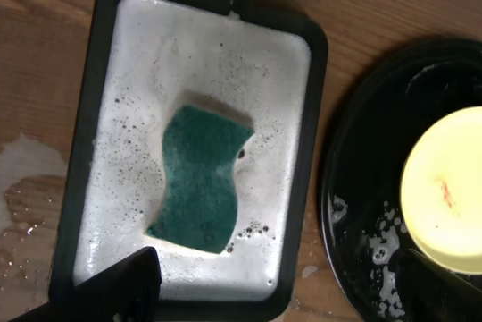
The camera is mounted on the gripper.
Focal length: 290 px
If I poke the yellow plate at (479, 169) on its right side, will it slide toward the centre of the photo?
yes
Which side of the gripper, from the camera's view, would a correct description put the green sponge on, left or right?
left
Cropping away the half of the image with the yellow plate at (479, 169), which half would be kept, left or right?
left
